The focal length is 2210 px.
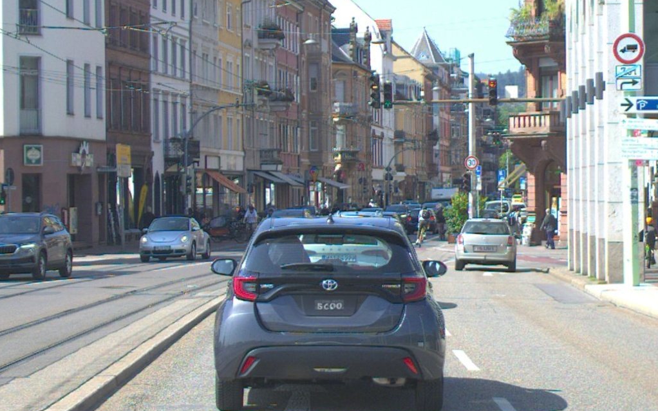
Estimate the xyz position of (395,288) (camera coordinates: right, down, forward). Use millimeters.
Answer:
(485, 598, 16020)

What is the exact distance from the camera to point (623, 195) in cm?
4720

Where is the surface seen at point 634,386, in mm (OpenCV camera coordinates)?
(2707, 1591, 19499)

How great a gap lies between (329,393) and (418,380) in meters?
0.66

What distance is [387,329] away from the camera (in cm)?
1604

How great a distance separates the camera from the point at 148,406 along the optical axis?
668 inches

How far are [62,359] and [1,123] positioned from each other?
5407 cm

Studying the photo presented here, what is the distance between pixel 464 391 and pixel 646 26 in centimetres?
2672

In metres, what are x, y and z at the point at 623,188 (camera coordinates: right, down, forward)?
(6.31, -0.37, 47.21)

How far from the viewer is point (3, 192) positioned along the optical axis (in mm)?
78014

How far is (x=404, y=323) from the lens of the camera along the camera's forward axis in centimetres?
1608

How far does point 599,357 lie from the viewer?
2290cm

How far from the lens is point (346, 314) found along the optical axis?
1617 centimetres

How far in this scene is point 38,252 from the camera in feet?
167

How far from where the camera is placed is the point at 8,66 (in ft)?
256
